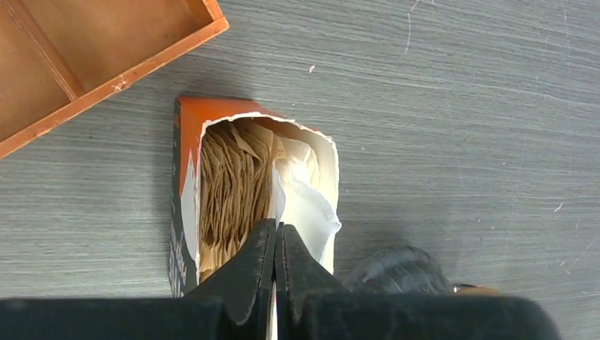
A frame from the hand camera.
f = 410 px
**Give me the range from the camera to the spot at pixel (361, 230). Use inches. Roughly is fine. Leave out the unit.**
14

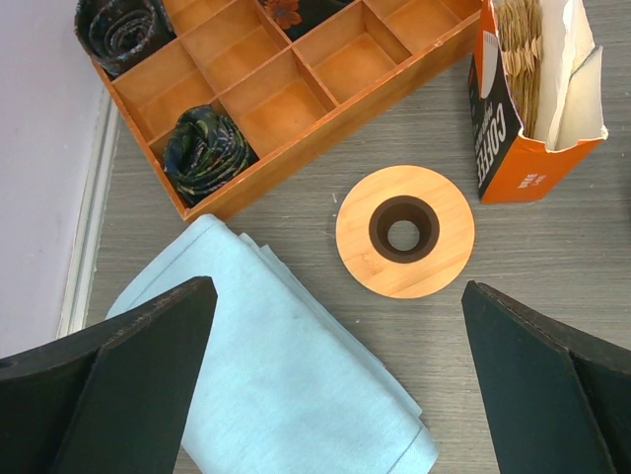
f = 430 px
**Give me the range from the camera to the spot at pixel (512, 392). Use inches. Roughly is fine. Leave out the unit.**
4

